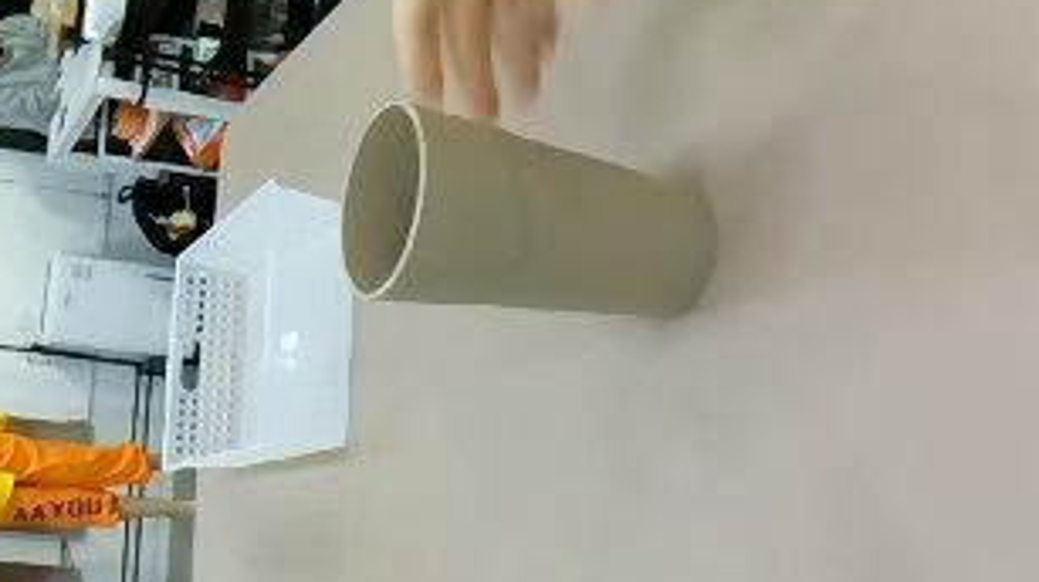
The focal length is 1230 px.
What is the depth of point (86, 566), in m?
4.53
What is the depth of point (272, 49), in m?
3.52
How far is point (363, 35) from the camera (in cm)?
99.7
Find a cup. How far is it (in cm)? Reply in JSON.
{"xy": [468, 211], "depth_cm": 49.0}
